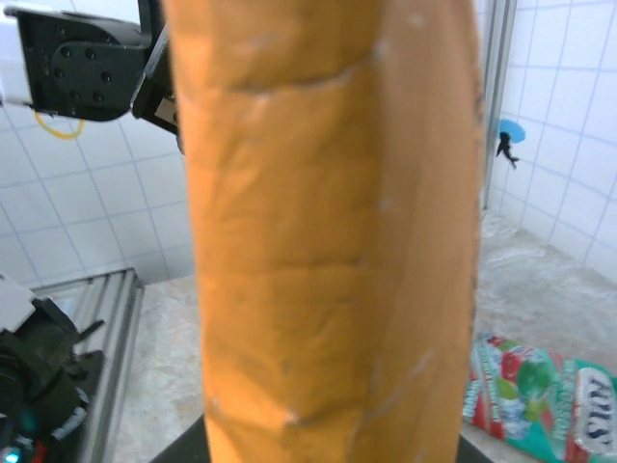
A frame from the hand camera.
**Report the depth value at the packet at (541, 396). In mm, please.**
~375 mm

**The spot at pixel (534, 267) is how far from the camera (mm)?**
~611 mm

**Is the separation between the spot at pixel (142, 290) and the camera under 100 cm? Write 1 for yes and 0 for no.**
1

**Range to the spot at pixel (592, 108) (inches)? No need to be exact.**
~22 in

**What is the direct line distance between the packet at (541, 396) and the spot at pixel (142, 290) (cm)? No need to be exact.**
~60 cm

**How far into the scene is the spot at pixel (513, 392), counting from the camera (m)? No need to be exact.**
~0.38 m

